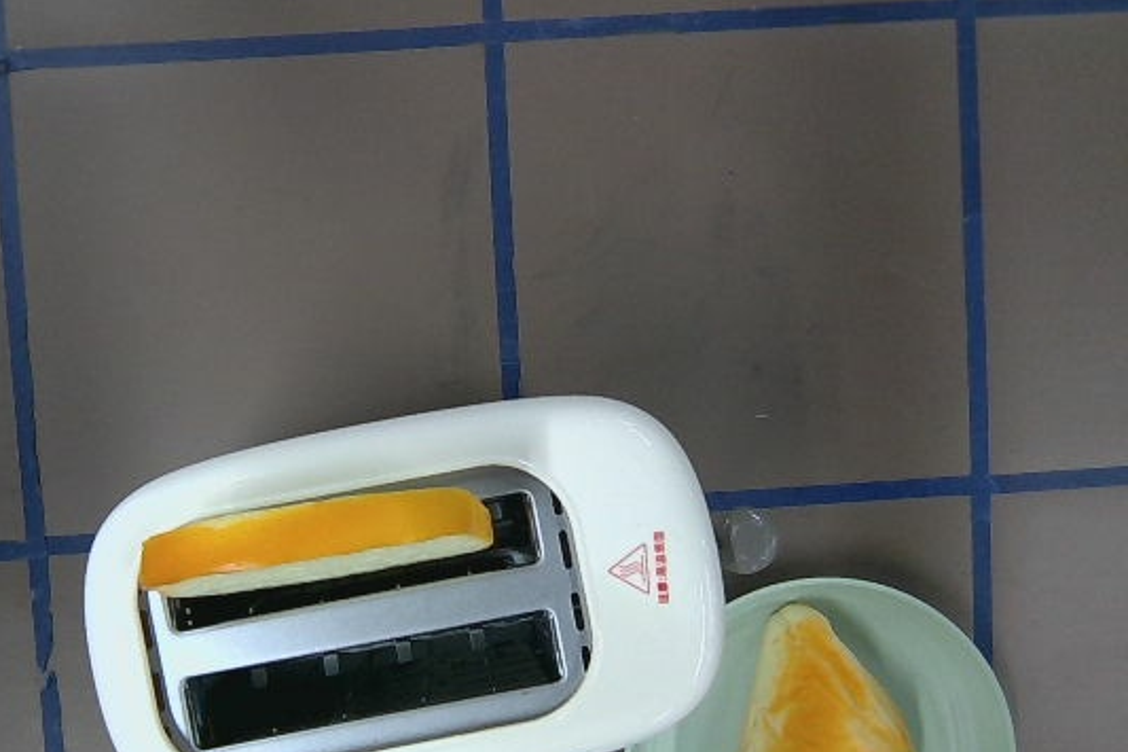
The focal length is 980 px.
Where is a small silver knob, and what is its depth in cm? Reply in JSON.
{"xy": [748, 532], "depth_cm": 36.2}
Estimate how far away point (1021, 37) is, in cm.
49.0
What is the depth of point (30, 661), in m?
0.50
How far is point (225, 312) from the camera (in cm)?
49.1
